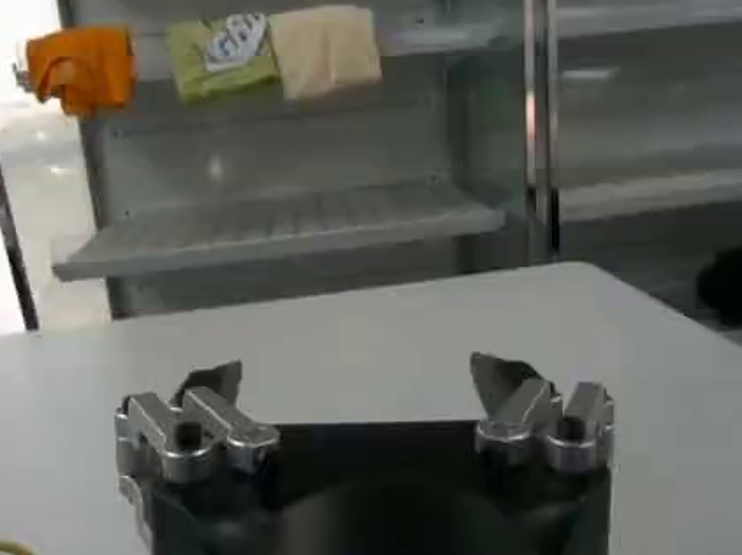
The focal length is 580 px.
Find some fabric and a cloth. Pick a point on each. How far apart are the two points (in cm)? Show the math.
Fabric: pixel (224, 62), depth: about 106.9 cm
Cloth: pixel (326, 46), depth: about 108.3 cm
Difference across the image: about 19.0 cm
Depth difference = 108.3 - 106.9 = 1.4 cm
Distance = sqrt(difference across the image^2 + depth difference^2) = sqrt(19.0^2 + 1.4^2) = 19.1 cm
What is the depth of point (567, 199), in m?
1.198
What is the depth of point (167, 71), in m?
1.084
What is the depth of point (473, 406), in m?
0.394
